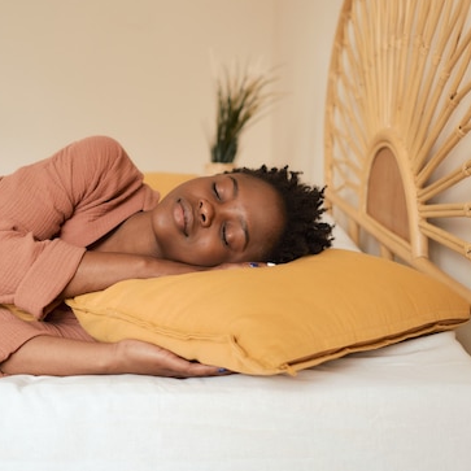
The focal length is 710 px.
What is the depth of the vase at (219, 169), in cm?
318.8
